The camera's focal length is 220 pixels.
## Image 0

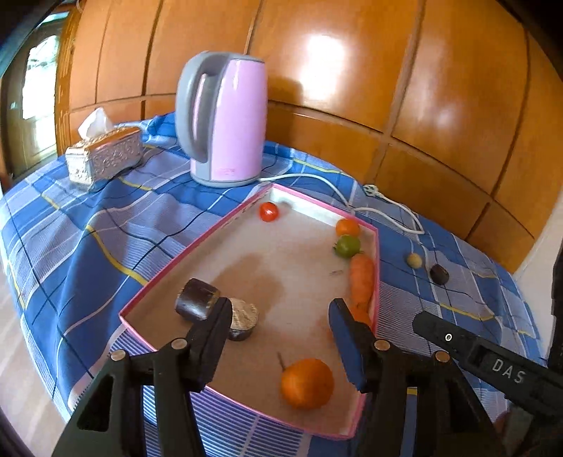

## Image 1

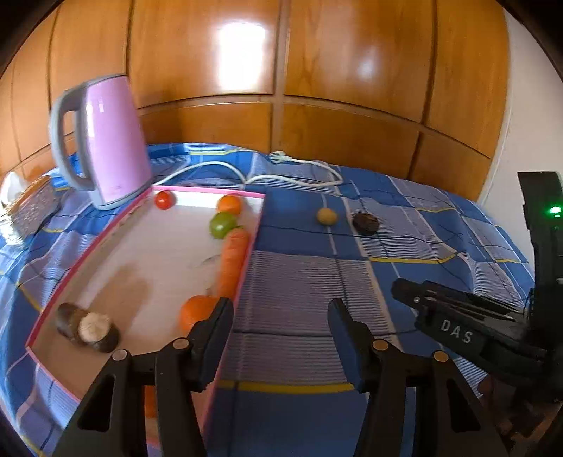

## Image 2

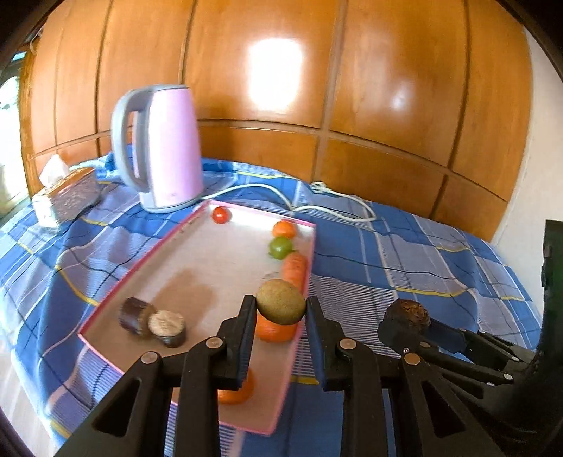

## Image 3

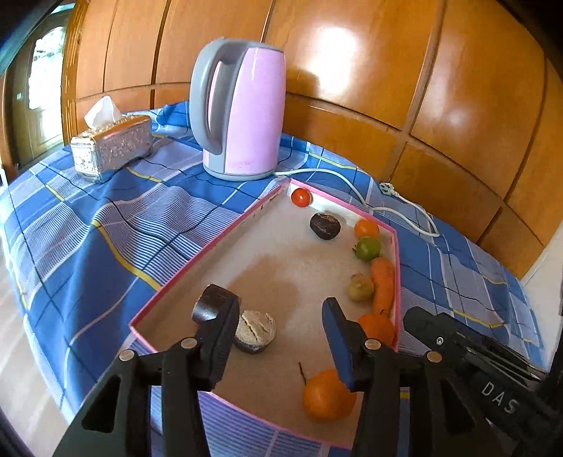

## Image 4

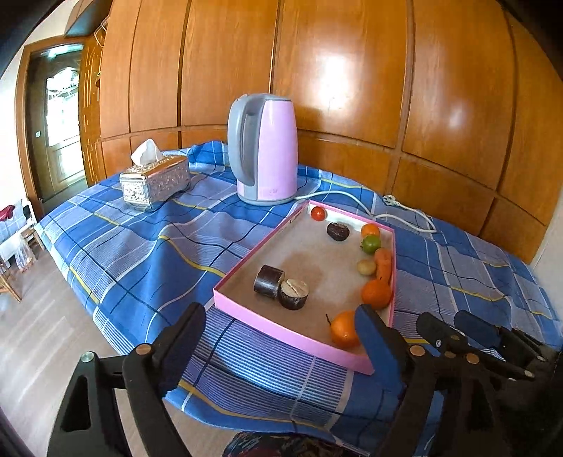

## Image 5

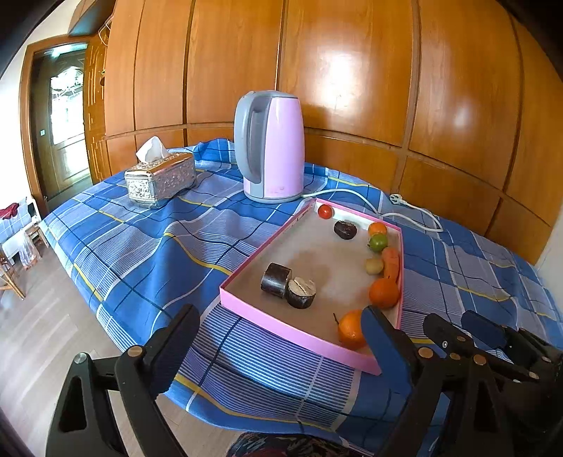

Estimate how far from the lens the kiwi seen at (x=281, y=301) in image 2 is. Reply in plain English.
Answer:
The kiwi seen at (x=281, y=301) in image 2 sits about 0.110 m away.
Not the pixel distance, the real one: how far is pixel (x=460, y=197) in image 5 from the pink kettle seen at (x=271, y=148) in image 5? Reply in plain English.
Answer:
0.566 m
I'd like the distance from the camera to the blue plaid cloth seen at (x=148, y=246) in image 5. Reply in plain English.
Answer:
The camera is 0.326 m from the blue plaid cloth seen at (x=148, y=246) in image 5.
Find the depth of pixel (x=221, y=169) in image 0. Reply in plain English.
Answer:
Close to 0.347 m.
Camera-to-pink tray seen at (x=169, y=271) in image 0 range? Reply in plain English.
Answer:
Around 0.173 m.
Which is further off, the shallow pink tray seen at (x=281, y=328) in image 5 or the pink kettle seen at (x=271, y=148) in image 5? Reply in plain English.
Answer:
The pink kettle lies farther out.
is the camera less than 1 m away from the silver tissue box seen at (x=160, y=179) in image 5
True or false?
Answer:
true
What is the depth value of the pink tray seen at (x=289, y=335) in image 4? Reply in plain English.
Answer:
Somewhere near 0.191 m.
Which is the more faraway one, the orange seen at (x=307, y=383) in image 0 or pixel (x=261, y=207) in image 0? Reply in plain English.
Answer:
Pixel (x=261, y=207) in image 0, it's more distant.
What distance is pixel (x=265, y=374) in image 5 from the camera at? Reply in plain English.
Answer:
It's about 0.175 m away.
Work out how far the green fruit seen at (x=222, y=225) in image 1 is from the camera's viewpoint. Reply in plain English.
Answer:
The green fruit seen at (x=222, y=225) in image 1 sits about 0.237 m away.
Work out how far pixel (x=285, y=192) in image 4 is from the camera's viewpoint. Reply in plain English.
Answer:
Pixel (x=285, y=192) in image 4 sits about 0.469 m away.
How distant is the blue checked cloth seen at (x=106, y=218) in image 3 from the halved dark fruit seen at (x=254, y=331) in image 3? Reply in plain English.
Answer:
Looks like 0.230 m.
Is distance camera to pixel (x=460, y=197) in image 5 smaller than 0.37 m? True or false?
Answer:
false
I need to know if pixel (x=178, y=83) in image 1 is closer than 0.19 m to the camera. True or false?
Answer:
false
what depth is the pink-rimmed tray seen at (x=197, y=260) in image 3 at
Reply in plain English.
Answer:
That's 0.176 m.
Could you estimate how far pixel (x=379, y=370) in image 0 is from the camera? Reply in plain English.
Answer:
0.063 m or so.
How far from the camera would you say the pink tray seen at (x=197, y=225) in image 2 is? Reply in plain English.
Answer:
0.330 m, roughly.
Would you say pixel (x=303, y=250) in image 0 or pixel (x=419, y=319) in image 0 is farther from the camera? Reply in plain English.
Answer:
Pixel (x=303, y=250) in image 0 is deeper.
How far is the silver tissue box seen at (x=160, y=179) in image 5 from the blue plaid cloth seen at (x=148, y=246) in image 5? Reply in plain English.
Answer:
It comes to 0.188 m.
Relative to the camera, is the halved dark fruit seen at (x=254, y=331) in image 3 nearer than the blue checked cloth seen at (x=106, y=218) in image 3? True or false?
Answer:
true
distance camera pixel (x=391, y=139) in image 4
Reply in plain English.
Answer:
About 0.489 m.
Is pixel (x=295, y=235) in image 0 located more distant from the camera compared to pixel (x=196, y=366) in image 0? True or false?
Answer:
true
